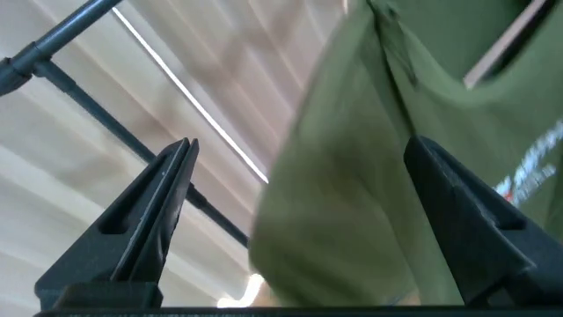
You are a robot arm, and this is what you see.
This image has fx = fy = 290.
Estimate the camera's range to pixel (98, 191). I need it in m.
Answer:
0.791 meters
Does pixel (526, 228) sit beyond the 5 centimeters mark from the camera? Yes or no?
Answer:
Yes
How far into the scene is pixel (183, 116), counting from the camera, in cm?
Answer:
79.1 centimeters
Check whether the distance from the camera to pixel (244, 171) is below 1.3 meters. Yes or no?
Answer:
Yes
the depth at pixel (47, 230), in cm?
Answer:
80.3 centimeters
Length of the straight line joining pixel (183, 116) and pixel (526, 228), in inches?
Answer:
30.9 inches
